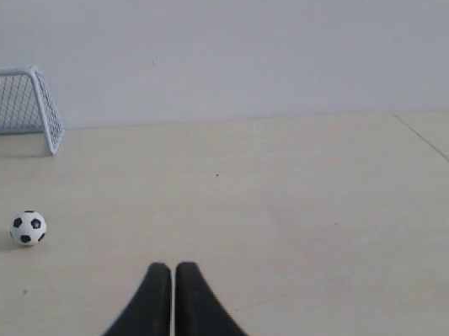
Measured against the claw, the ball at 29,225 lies left.
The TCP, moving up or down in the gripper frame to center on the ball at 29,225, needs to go 4.6 inches down.
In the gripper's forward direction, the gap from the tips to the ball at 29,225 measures 11.0 inches.
